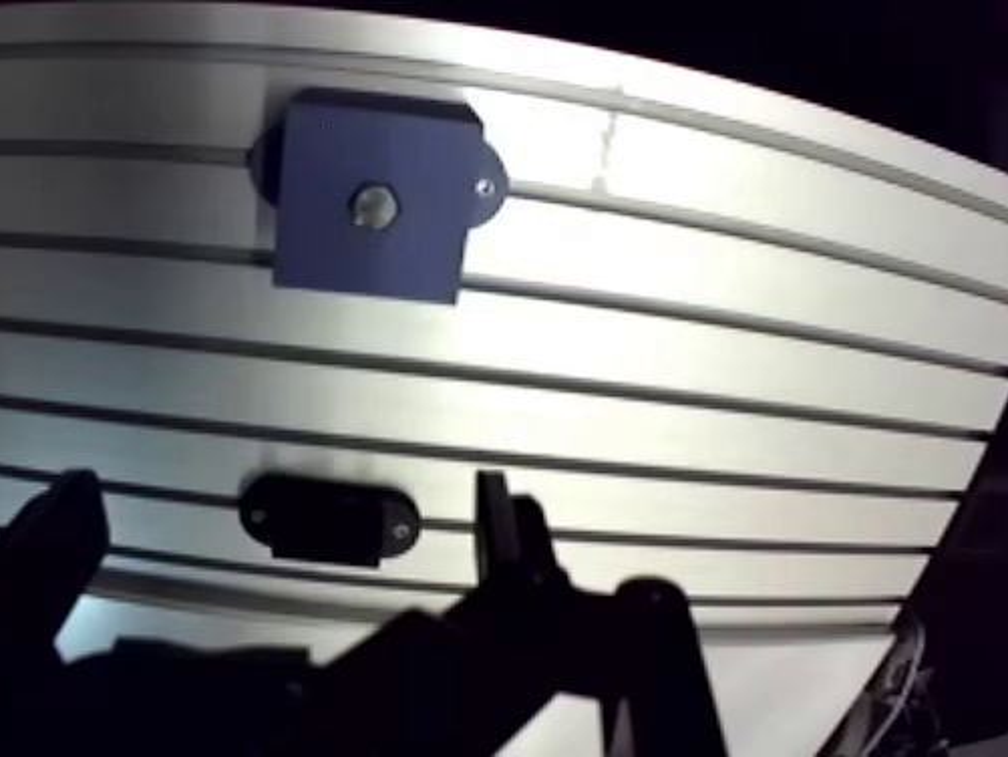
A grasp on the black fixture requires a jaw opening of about 0.05 metres.
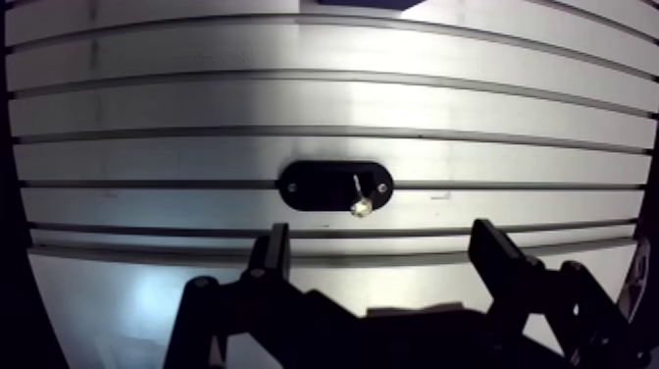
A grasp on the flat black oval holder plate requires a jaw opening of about 0.04 metres.
